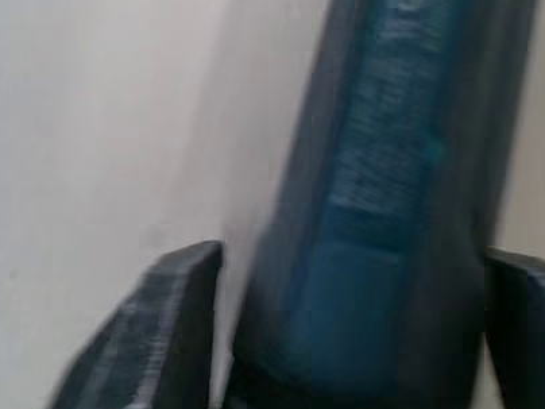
Comparing the point at <108, 351> and the point at <262, 89>, the more distant object is the point at <262, 89>.
Depth-wise, of the point at <475, 70> and the point at <113, 191>, the nearer is the point at <475, 70>.
The point at <126, 61> lies at roughly 11.2 centimeters from the camera.
